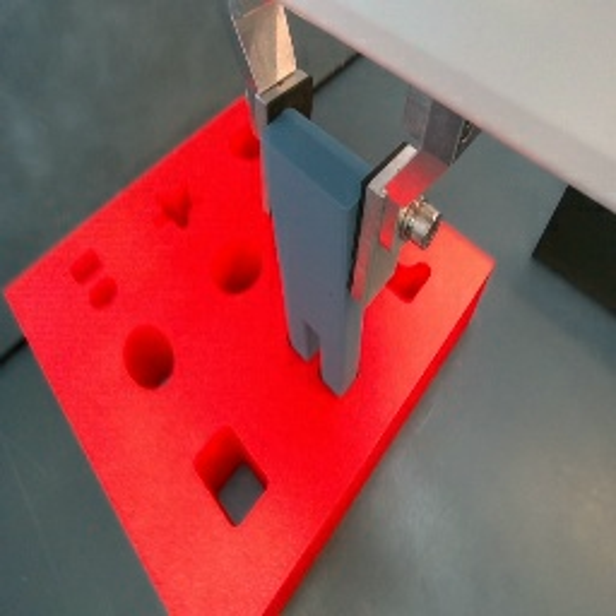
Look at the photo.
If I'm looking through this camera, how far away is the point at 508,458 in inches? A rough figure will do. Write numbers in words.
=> Nine inches.
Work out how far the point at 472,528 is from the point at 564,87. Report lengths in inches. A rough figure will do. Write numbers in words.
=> Eight inches.
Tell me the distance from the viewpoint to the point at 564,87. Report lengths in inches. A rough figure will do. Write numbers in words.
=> Two inches.
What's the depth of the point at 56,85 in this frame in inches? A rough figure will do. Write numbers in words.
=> Eleven inches.
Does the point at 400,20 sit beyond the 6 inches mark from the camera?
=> No.
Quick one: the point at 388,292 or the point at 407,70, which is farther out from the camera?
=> The point at 388,292.
